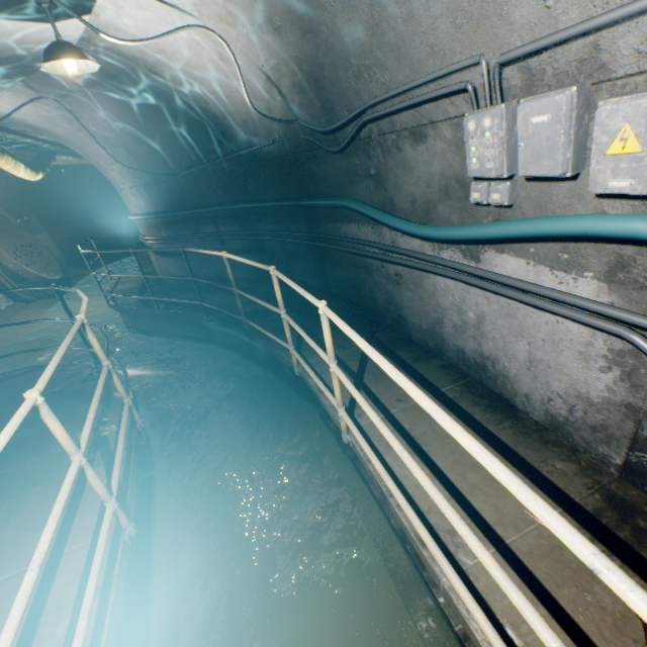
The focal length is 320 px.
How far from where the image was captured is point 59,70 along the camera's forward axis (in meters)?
3.05

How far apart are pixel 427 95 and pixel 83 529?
4027mm

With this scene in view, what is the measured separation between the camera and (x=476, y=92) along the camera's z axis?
205 cm

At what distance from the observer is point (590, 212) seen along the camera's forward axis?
5.79 feet

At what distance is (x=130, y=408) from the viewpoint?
3.38 m

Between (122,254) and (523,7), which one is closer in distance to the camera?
(523,7)

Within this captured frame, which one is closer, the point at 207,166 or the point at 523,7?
the point at 523,7

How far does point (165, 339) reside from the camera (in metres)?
7.08

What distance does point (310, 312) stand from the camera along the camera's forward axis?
5.17 m

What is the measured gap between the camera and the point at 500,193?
6.91 feet

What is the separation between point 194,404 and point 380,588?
12.1 feet

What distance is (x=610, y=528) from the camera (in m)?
1.87

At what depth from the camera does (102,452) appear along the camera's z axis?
311 cm

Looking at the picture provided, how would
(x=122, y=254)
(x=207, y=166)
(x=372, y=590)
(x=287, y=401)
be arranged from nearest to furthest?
(x=372, y=590)
(x=287, y=401)
(x=207, y=166)
(x=122, y=254)

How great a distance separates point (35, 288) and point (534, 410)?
599 centimetres

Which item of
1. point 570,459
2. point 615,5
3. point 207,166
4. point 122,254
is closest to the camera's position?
point 615,5

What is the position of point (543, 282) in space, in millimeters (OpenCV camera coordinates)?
(1480, -276, 2178)

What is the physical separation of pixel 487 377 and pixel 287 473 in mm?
2412

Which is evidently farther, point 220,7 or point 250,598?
point 220,7

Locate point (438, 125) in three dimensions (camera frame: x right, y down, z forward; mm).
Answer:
(869, -1496, 2449)

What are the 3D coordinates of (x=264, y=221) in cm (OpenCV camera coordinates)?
(-105, -180, 572)

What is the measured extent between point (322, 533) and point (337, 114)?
13.7 ft

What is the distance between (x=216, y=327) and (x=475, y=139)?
5.13 m
